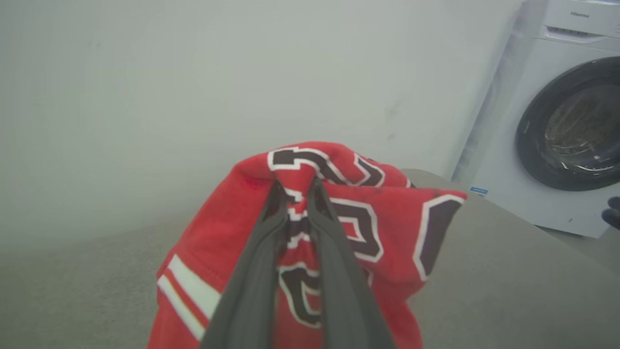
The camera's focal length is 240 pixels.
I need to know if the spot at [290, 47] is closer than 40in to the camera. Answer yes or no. Yes
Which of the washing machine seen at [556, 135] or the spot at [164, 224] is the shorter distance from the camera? The spot at [164, 224]
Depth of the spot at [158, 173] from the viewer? 495mm
